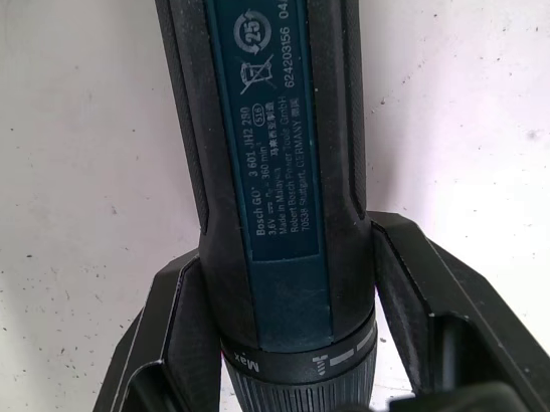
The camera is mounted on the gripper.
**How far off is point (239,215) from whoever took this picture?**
7.0cm

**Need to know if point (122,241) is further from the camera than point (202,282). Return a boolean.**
True

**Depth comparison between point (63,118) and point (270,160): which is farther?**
Point (63,118)

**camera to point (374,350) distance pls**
9.3cm

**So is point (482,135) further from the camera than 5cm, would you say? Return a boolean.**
True

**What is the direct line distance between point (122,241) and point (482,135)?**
10.0cm

